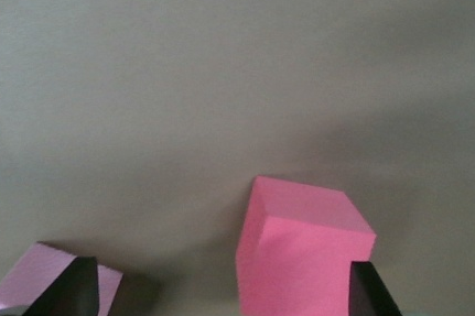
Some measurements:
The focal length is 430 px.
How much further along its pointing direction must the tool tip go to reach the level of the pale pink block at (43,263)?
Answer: 3.4 in
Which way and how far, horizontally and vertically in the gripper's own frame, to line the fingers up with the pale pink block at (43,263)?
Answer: 4.5 in to the left, then 1.2 in down
